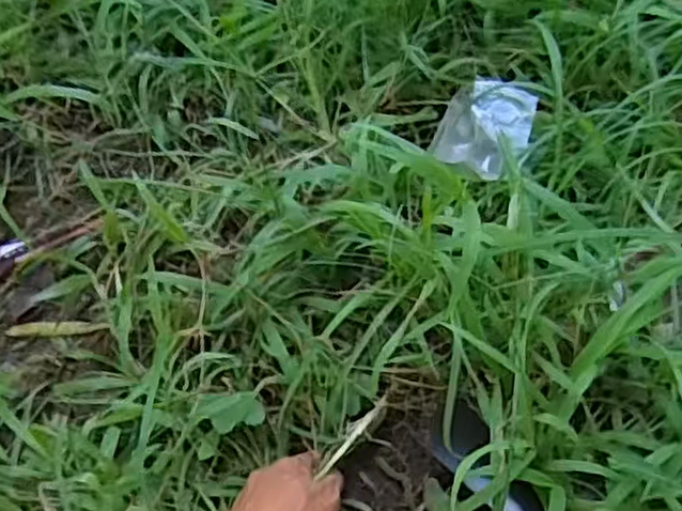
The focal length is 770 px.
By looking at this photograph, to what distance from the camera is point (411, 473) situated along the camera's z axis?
57.8 centimetres

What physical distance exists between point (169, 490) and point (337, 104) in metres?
0.34

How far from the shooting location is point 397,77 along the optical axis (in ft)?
2.14

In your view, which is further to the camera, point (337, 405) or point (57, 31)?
point (57, 31)

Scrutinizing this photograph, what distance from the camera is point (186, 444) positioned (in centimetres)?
52.6

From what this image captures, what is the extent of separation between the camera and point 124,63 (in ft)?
2.27

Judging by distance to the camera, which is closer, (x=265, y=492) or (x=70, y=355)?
(x=265, y=492)

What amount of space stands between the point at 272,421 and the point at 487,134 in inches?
10.92

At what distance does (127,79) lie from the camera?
2.258 feet

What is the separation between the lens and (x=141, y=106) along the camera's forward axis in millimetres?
692

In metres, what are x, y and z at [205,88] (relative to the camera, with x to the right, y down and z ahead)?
(-0.117, -0.146, 0.704)

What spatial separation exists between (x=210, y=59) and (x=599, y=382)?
1.406ft

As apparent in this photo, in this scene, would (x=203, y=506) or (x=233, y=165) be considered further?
(x=233, y=165)

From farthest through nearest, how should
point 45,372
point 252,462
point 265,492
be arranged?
point 45,372
point 252,462
point 265,492

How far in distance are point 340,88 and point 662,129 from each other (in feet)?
0.88

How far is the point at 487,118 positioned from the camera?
60.3cm

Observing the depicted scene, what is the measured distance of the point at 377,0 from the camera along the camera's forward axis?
63.8 centimetres

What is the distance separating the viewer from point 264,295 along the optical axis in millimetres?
584

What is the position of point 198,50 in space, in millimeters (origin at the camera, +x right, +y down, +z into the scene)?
(-122, -177, 698)

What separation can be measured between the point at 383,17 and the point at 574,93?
178mm

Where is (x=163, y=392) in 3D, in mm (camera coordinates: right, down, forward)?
(-119, 93, 530)

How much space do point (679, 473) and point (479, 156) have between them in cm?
27.8

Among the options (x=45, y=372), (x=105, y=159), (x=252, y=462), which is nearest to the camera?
(x=252, y=462)
